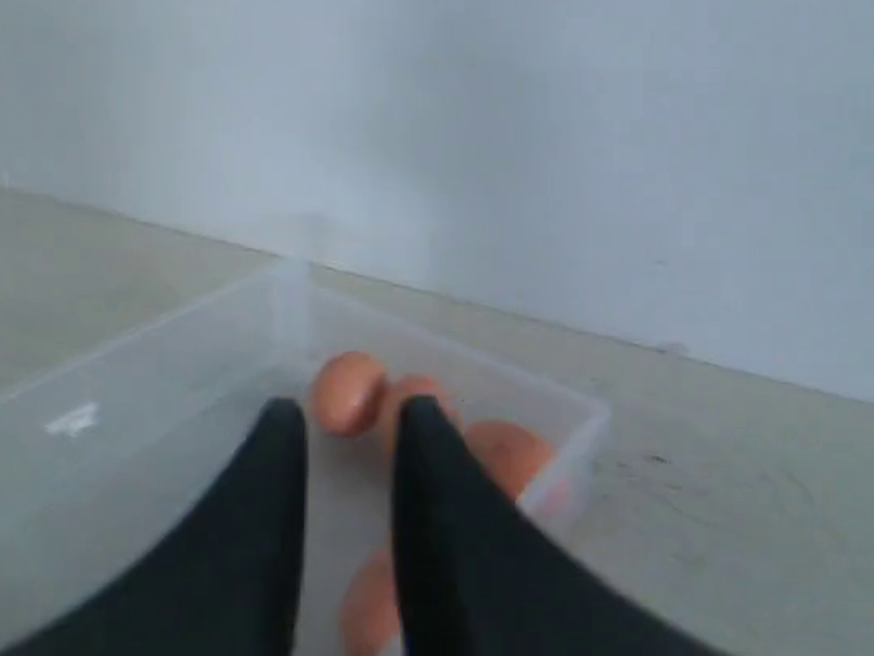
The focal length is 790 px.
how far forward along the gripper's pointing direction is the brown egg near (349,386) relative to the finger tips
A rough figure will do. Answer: approximately 29 centimeters
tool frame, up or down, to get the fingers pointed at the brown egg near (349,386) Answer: down
